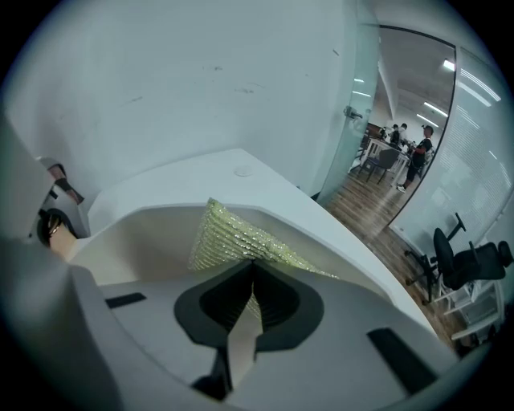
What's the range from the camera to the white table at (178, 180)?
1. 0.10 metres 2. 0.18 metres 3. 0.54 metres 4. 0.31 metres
4
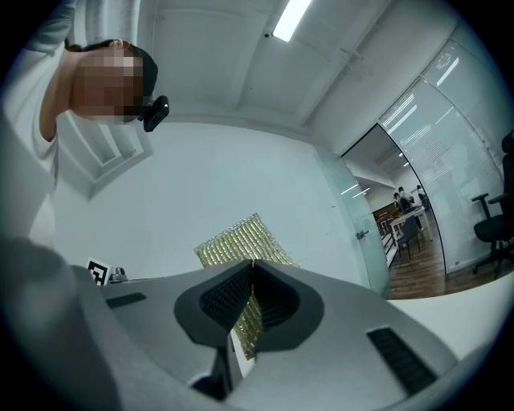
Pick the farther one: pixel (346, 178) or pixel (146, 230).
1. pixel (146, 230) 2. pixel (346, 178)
2
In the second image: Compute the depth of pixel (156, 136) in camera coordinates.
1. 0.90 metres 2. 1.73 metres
1
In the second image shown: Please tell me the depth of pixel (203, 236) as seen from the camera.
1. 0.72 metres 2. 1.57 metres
1
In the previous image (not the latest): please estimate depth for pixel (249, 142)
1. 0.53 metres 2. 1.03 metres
1
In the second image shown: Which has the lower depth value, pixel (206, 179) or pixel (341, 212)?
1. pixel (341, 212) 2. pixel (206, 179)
2
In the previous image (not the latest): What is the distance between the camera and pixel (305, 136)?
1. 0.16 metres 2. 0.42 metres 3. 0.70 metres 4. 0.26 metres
3
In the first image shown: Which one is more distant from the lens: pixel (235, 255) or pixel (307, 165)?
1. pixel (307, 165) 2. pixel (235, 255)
1
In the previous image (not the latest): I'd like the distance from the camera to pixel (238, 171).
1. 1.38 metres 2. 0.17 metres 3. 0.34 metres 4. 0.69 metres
3
